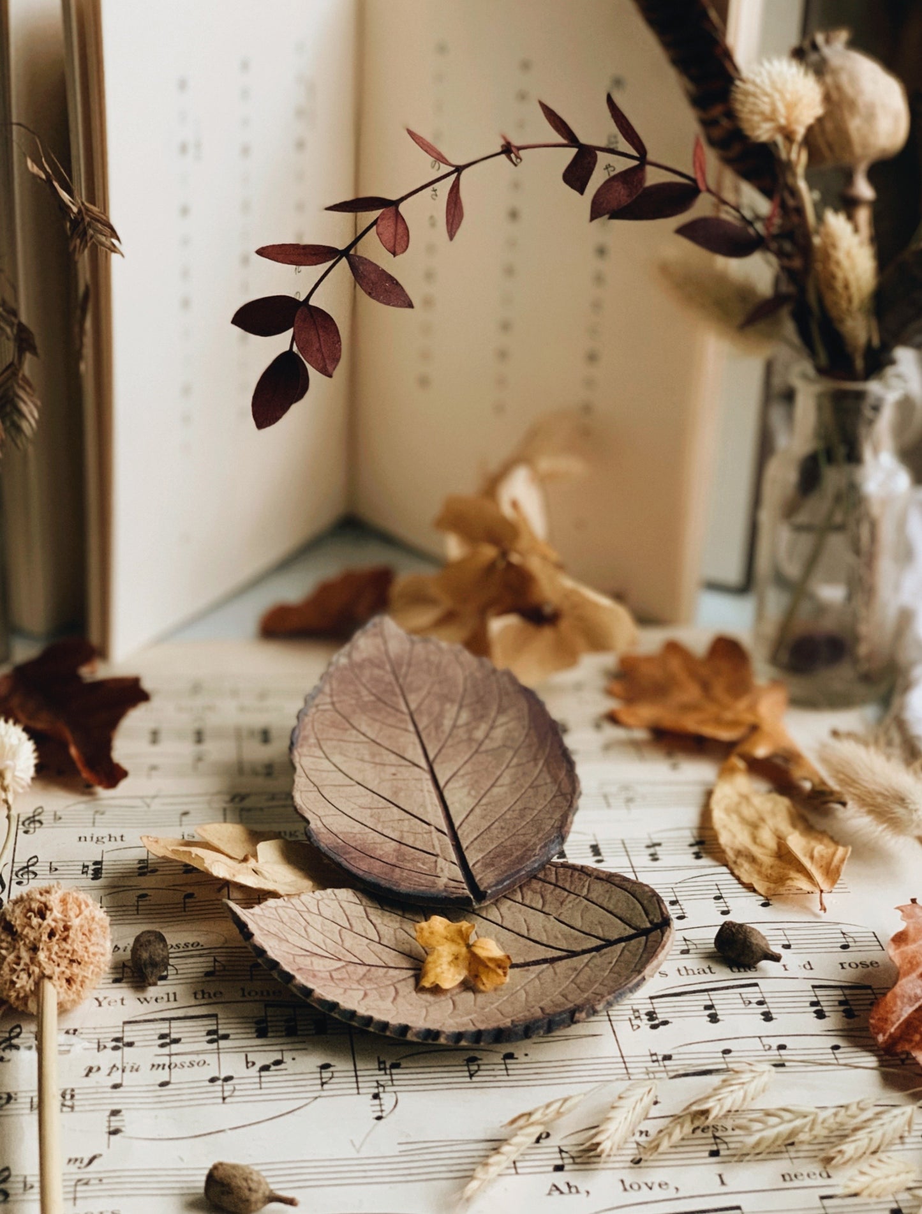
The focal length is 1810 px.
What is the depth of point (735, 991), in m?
0.429
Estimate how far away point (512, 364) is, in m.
0.585
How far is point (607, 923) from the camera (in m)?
0.425
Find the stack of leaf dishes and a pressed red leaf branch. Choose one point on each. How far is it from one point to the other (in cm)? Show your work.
Stack of leaf dishes: at (445, 850), depth ≈ 44.6 cm
Pressed red leaf branch: at (395, 240), depth ≈ 42.9 cm
Difference across the image ≈ 14.7 cm
Depth difference = 44.6 - 42.9 = 1.7 cm
Distance = √(difference across the image² + depth difference²) = √(14.7² + 1.7²) = 14.8 cm
